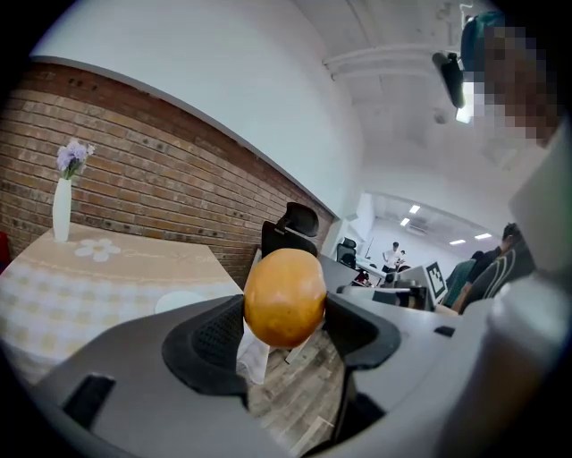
How far would I have to move to get from the point at (331, 235) to the plate near (181, 302) in a straight line? Use cm. Round it. Digits only. 248
Along the viewing direction, how far away is the food near (284, 296)? Use cm. Round it. Digits only. 8
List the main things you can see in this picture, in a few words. Orange fruit, black gripper, table with checked cloth, vase of flowers, brick wall, office chairs, people
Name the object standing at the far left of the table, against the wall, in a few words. A white vase with purple flowers
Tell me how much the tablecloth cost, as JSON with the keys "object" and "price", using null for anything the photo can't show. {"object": "tablecloth", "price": null}
